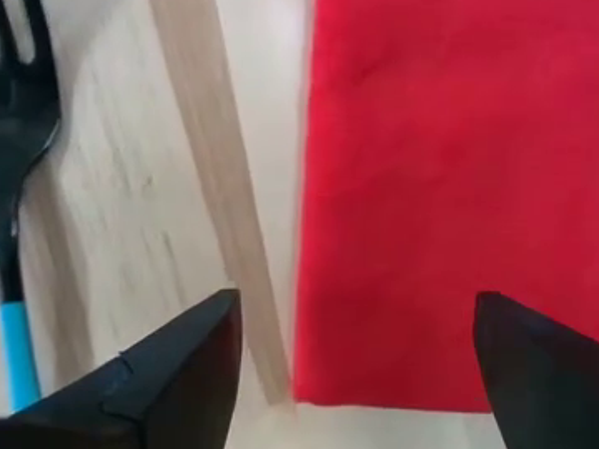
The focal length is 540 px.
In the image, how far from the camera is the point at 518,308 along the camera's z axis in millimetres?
95

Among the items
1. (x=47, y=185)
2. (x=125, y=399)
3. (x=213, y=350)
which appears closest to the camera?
(x=125, y=399)

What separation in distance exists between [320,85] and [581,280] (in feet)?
0.265

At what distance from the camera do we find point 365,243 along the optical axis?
0.414ft

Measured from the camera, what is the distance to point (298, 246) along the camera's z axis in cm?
12.8

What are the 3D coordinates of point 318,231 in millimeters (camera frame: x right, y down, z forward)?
(5, 2, 125)

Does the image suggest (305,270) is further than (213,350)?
Yes

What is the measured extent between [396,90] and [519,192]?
0.129 ft

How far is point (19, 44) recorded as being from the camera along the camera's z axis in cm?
11.6

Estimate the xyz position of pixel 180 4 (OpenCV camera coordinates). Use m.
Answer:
(-0.027, -0.050, 0.123)

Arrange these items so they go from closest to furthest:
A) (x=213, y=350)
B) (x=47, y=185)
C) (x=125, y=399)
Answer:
(x=125, y=399), (x=213, y=350), (x=47, y=185)

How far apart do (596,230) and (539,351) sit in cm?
6.8

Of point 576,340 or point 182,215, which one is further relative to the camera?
point 182,215

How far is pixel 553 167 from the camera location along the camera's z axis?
0.131 meters

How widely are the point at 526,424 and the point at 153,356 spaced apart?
5.9 centimetres

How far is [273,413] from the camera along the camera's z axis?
5.10 inches

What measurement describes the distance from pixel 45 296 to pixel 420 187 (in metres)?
0.088

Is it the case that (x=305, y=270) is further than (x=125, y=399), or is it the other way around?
(x=305, y=270)

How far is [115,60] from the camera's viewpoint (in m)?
0.121

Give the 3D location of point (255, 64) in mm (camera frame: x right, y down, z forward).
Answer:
(-10, -37, 126)

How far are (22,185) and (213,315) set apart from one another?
0.057 meters

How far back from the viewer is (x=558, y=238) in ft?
0.431

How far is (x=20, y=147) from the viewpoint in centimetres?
11.6
